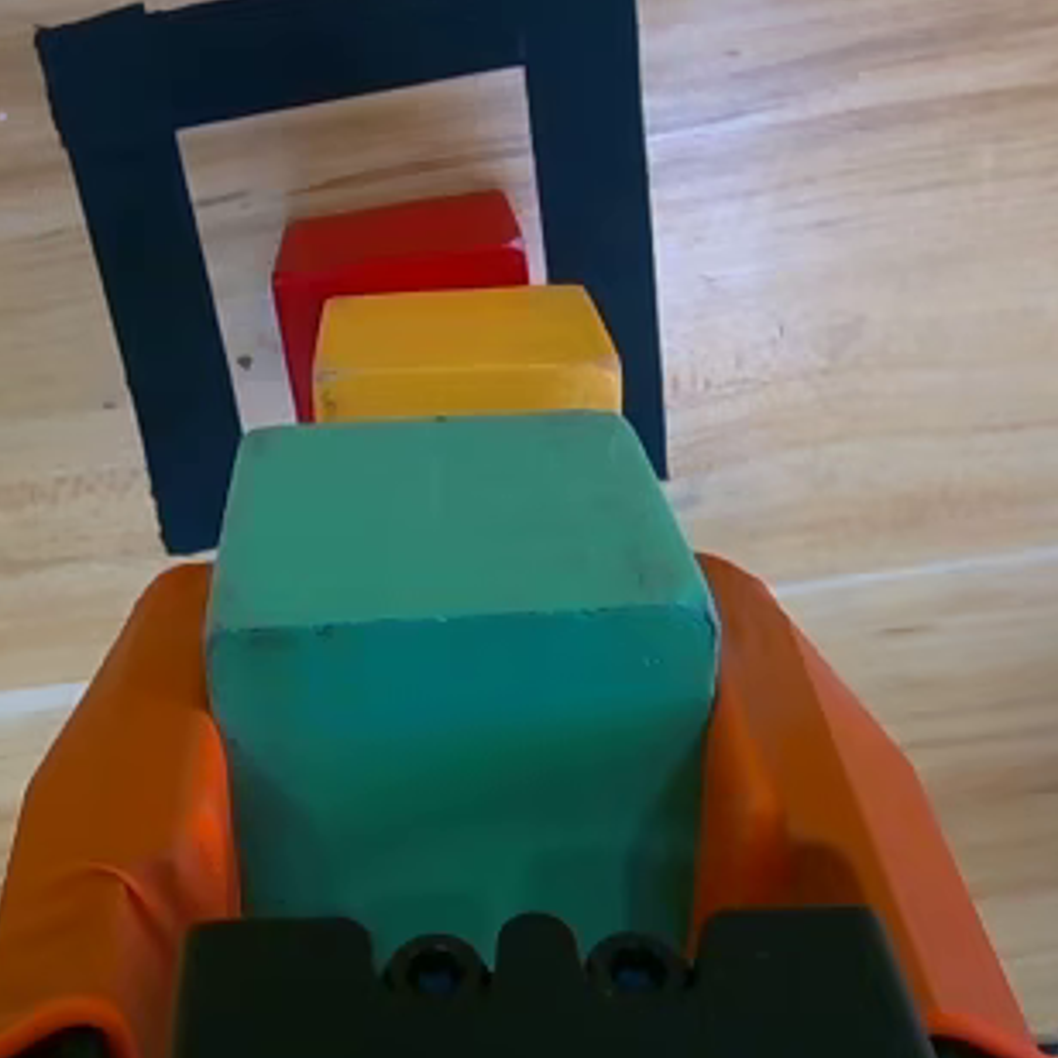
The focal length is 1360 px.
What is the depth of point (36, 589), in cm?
28.1
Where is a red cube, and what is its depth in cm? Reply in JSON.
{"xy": [437, 242], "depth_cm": 22.5}
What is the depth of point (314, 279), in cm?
22.0
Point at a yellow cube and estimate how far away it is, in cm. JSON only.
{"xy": [407, 355], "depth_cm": 17.3}
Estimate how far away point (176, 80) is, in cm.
23.6
